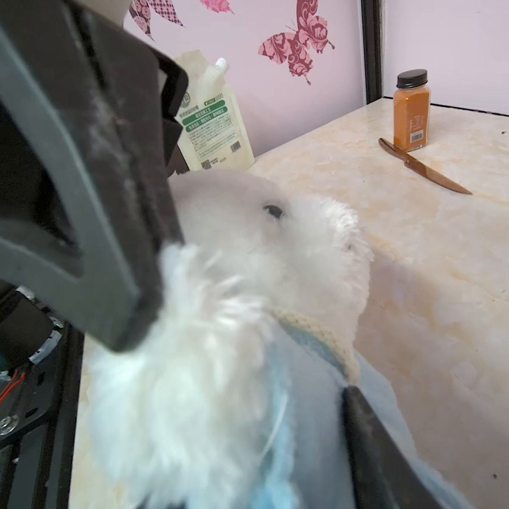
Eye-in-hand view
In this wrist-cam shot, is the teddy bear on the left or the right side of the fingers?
left
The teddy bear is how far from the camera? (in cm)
5.2
